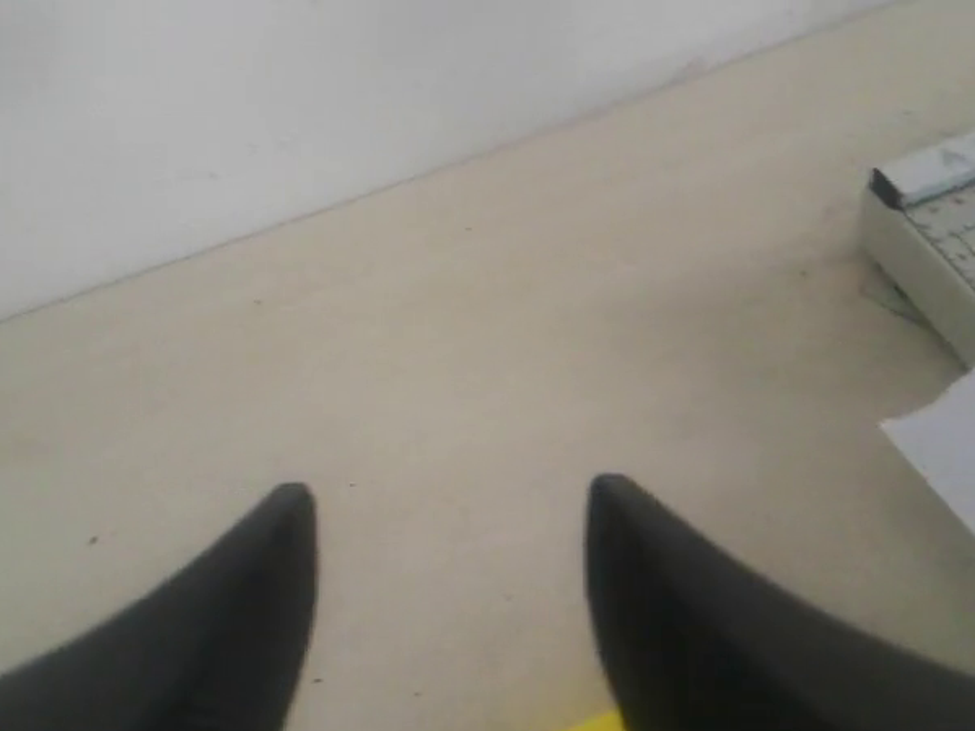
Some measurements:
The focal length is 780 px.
(1) Question for the scene: gripper goes 20 centimetres ahead in its facing direction — is the paper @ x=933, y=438 still beyond it?
1) No 2) Yes
Solution: 1)
(2) For alignment with the paper, is a left correction of the hand required?
1) Yes 2) No
Solution: 2)
